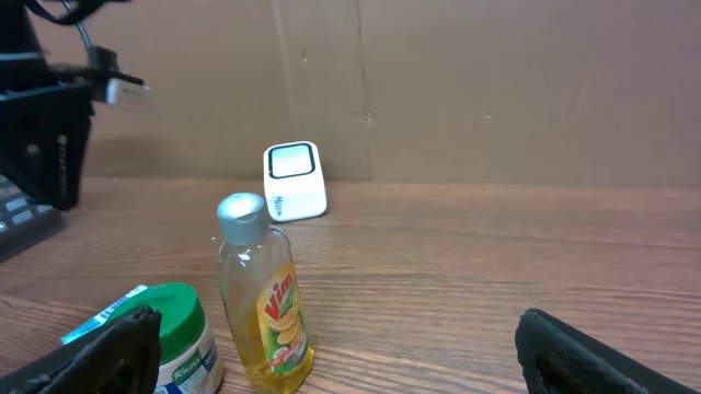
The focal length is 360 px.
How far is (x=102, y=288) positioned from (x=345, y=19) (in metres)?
0.509

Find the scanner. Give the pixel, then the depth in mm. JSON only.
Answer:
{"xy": [294, 181], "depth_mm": 535}

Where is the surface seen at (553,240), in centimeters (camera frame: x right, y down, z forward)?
(25.3, 5.5, 43.2)

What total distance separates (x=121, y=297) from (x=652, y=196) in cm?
72.1

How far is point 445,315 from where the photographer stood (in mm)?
342

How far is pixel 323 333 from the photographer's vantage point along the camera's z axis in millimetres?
338

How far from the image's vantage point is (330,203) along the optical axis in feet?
1.950

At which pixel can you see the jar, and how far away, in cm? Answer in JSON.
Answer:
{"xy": [175, 339], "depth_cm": 24.8}

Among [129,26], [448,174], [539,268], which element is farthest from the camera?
[129,26]

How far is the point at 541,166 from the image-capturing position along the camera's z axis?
0.567 m

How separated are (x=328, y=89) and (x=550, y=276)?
0.437 meters

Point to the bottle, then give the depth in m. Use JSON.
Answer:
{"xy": [263, 296], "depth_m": 0.241}

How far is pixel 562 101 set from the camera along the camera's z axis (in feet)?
1.699

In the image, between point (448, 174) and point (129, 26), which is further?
point (129, 26)

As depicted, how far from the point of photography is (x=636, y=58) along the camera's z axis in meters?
0.470

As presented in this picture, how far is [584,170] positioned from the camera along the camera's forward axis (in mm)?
550

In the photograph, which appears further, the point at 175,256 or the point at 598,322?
the point at 175,256

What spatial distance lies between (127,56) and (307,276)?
61.1 centimetres

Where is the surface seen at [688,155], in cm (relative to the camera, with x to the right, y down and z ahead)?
(48.7, -5.7, 50.3)

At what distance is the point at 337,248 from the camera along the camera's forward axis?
46.7 centimetres
